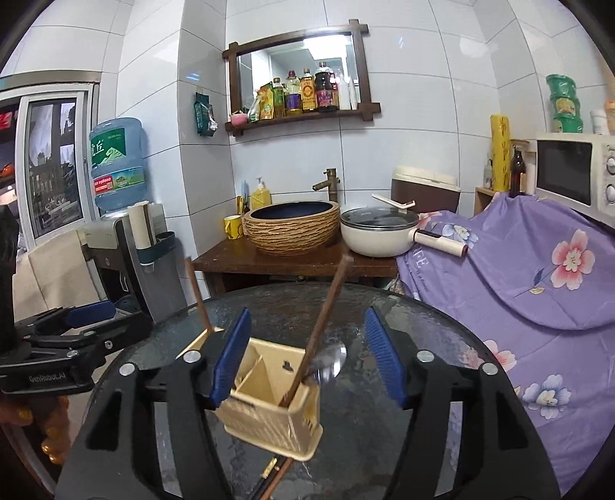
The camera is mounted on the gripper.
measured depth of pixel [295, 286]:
66.1 cm.
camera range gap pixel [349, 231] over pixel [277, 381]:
52.9 cm.
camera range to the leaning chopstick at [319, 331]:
16.7 cm.
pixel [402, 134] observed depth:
96.4 cm.
